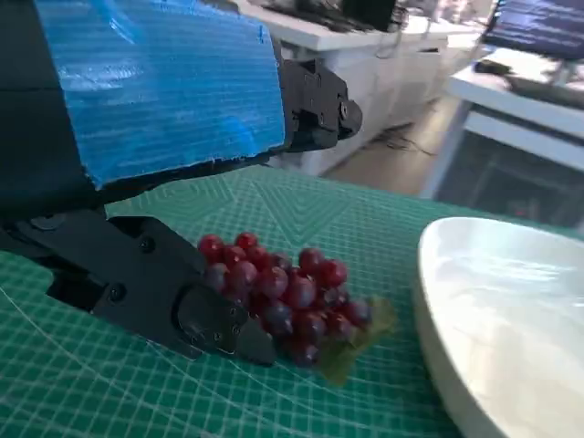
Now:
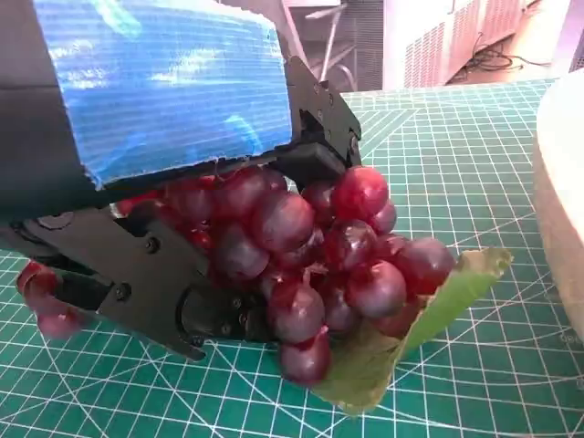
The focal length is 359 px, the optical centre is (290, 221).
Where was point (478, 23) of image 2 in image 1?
[389, 107]
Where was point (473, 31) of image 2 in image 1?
[384, 112]
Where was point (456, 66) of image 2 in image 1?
[368, 137]
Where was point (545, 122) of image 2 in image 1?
[417, 248]
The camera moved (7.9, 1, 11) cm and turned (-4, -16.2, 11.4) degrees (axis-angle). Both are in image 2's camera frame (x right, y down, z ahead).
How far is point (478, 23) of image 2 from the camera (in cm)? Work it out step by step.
In image 1: (389, 107)
Lens distortion: small
Corrected for the turn = (389, 107) rotated by (4, 16.2, -11.4) degrees = (482, 31)
Shift in y = 31 - 23 = 8 px, too small to triangulate
Estimated depth ≈ 220.4 cm
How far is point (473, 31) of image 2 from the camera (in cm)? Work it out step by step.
In image 1: (384, 112)
Lens distortion: small
Corrected for the turn = (384, 112) rotated by (4, 16.2, -11.4) degrees = (477, 39)
Shift in y = 39 - 31 = 8 px, too small to triangulate
Estimated depth ≈ 218.0 cm
